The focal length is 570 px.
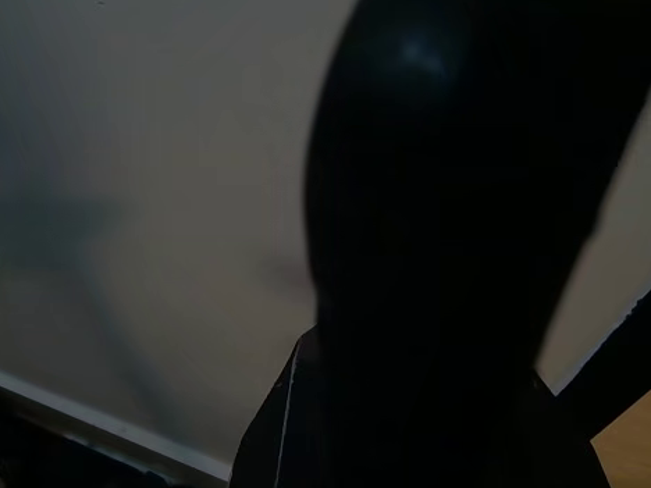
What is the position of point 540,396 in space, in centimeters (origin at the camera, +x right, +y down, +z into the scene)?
(3.2, 2.3, 8.4)

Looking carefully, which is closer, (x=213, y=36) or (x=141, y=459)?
(x=213, y=36)

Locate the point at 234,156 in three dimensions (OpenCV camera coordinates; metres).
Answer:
(-0.054, -0.052, 0.330)

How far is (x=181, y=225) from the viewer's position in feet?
1.266

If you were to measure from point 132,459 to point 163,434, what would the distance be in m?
0.093

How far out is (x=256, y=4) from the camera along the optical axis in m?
0.267

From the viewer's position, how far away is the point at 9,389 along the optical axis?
0.679 m

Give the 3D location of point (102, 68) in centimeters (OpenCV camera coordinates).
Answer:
(-12.8, -10.1, 32.3)

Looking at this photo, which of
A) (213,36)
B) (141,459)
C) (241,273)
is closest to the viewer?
(213,36)

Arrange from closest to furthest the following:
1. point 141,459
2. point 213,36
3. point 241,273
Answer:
1. point 213,36
2. point 241,273
3. point 141,459

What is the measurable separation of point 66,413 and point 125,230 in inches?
14.71

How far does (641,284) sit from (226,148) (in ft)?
0.800

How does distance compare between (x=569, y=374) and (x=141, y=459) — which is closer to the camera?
(x=569, y=374)

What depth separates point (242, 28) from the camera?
0.277 meters

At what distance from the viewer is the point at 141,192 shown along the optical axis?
0.379m

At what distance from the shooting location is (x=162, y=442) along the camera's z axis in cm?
64.2

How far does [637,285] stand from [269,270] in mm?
224

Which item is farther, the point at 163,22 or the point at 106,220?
the point at 106,220

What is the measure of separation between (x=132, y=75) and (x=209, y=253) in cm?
12.9

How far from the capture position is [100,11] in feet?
0.980

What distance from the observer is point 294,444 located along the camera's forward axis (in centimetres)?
7.4

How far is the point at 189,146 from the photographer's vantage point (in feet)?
1.109

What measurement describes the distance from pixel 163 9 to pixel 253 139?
0.081 m
